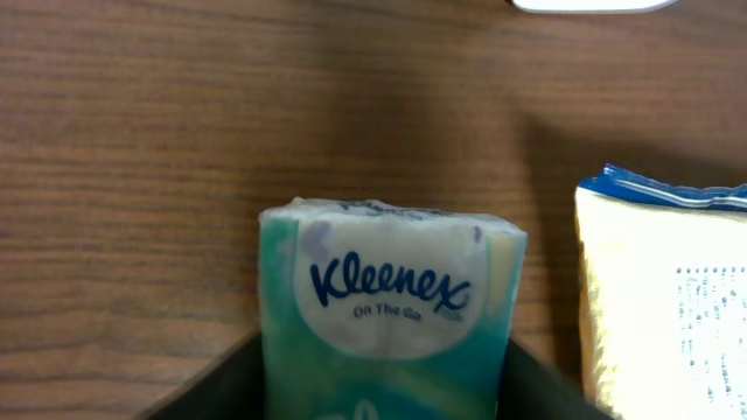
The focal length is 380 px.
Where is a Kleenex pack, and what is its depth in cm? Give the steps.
Location: (390, 279)
Opposite edges: (262, 309), (511, 309)
Size in pixels = 511 - 262 = 249 px
Real size ~ 5.0 cm
Distance = focal length * real size / size in pixels = 380 * 5.0 / 249 = 7.6 cm
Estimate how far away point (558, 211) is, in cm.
15.9
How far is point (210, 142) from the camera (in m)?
0.14
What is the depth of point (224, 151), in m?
0.14
